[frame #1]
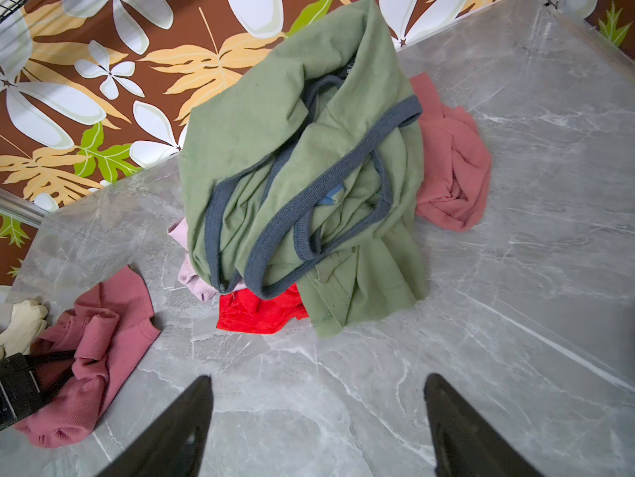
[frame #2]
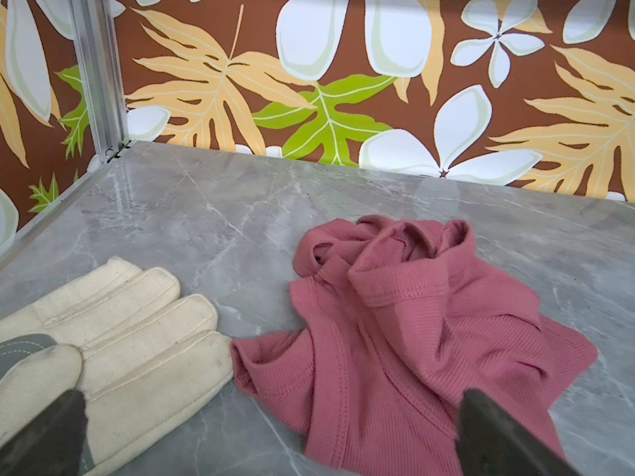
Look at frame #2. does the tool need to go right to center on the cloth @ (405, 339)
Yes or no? Yes.
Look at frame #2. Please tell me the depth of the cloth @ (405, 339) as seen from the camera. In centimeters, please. 19.8cm.
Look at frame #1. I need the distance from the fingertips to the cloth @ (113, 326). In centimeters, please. 42.1cm.
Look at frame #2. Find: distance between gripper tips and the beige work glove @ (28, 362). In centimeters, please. 19.6cm.
